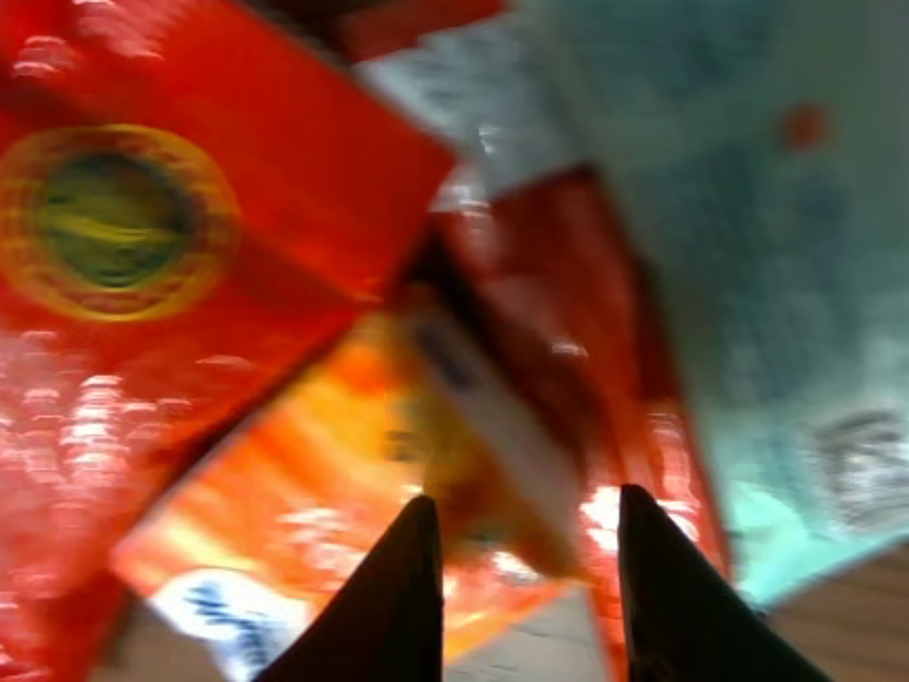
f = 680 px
Along the approach vector, what's the offset from the TCP to the packet at (120, 242)?
16mm.
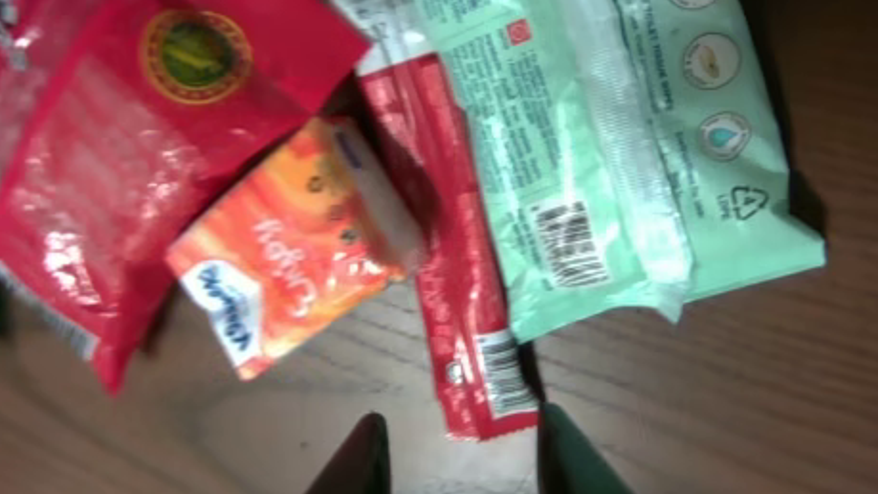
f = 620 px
Along the approach vector, what's the offset from the TCP to the packet at (303, 244)?
83mm.
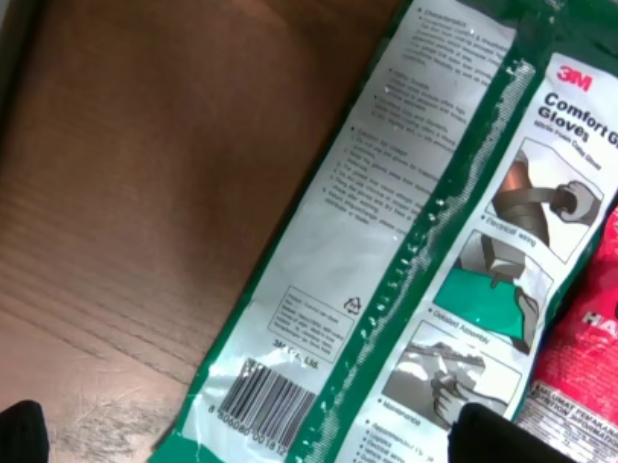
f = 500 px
Along the approach vector, what's the offset from the TCP to the green glove package at (507, 118)?
156mm.
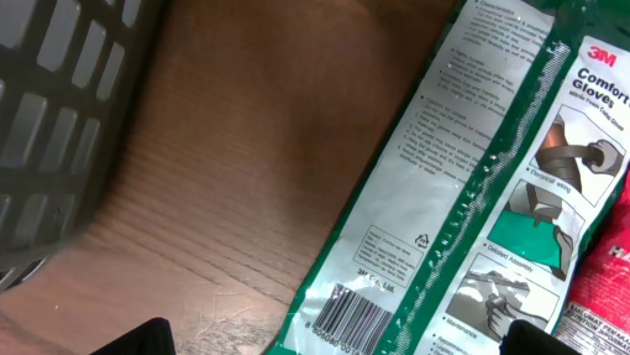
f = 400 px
Along the approach vector, what's the offset from the TCP to the green glove package at (561, 63)?
164mm.
